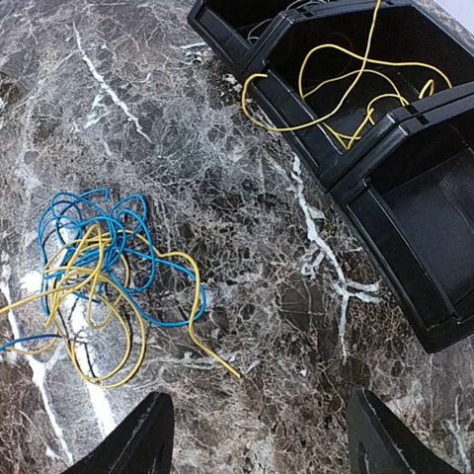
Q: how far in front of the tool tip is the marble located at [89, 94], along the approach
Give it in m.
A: The marble located at [89, 94] is 0.255m ahead.
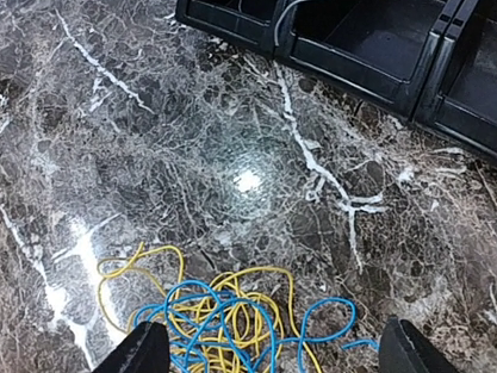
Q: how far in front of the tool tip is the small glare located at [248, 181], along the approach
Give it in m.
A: The small glare located at [248, 181] is 0.195m ahead.
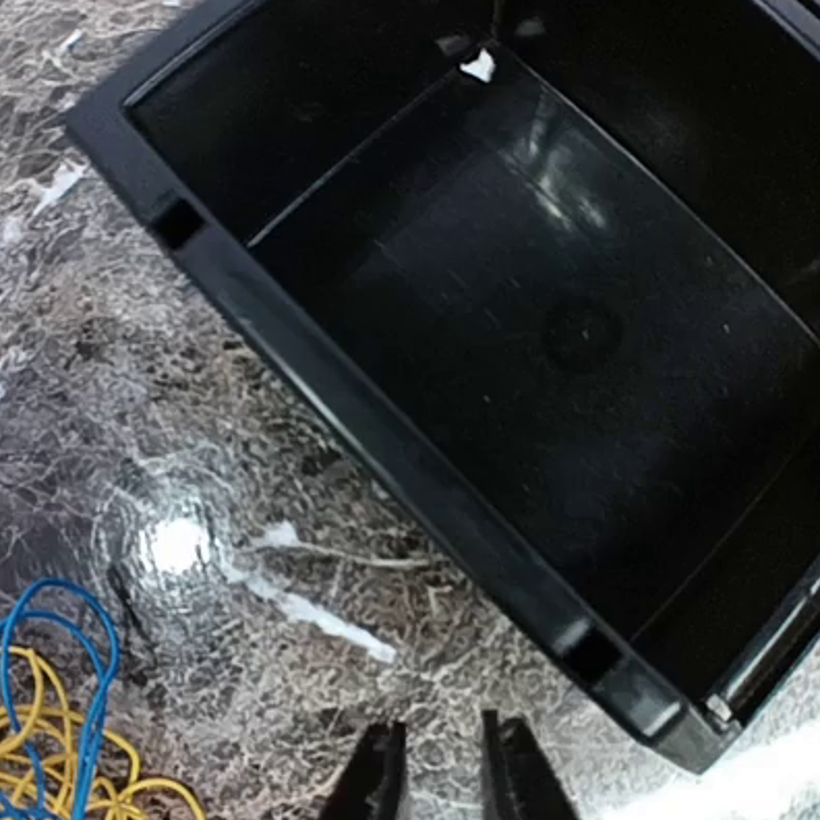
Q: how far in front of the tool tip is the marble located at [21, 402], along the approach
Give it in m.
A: The marble located at [21, 402] is 0.097m ahead.
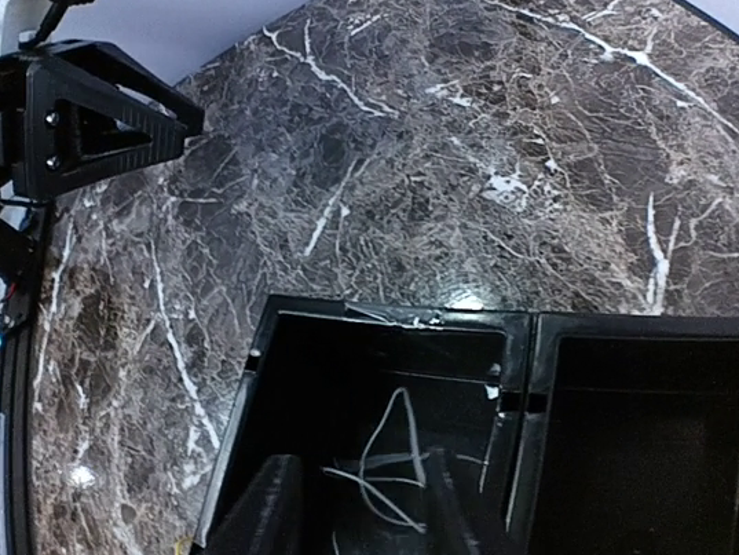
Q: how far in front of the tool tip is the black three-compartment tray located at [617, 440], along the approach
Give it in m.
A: The black three-compartment tray located at [617, 440] is 0.067m ahead.
